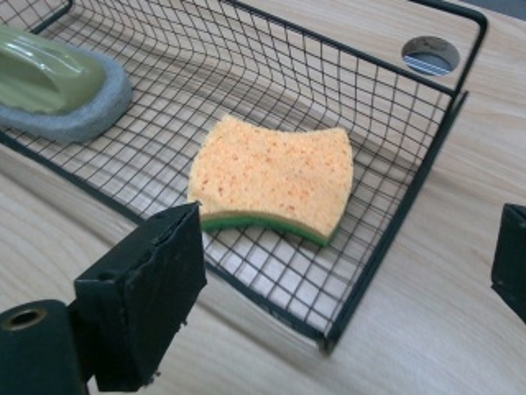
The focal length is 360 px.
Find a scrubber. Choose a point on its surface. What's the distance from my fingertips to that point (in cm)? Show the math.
Where the fingertips would meet: at (346, 218), depth ≈ 11.2 cm
Scrubber: at (51, 89), depth ≈ 25.3 cm
Forward = object depth - fingertip depth = 25.3 - 11.2 = 14.1 cm
Right of the fingertips ≈ -19.9 cm
Down from the fingertips ≈ -8.3 cm
Total distance = sqrt(forward^2 + right^2 + down^2) = sqrt(14.1^2 + (-19.9)^2 + (-8.3)^2) = 25.8 cm
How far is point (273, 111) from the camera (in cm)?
28.0
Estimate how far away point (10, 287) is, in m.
0.221
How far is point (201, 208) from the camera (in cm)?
20.9
